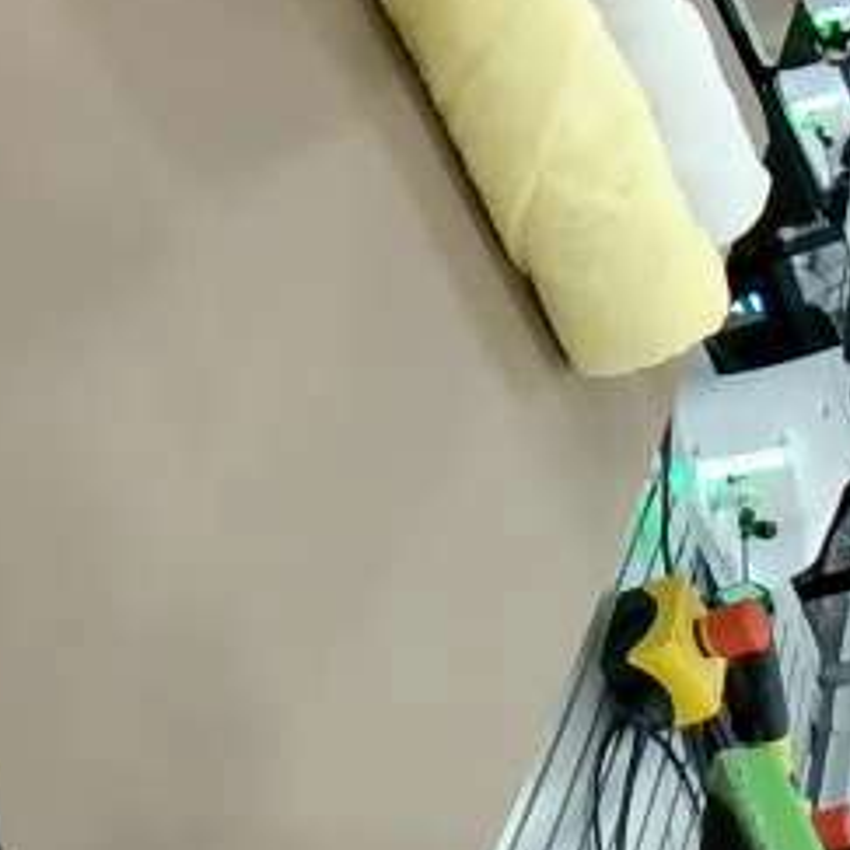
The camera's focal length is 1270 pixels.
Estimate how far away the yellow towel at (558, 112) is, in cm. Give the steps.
True size ~ 8.3 cm
Endpoints: (458, 162), (634, 76)
Apparent size = sqrt((634 - 458)**2 + (162 - 76)**2) = 196 px
Depth = focal length * true size / apparent size = 1270 * 8.3 / 196 = 53.8 cm
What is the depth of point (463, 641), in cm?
41.8
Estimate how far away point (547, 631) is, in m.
0.468
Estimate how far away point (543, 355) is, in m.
0.538
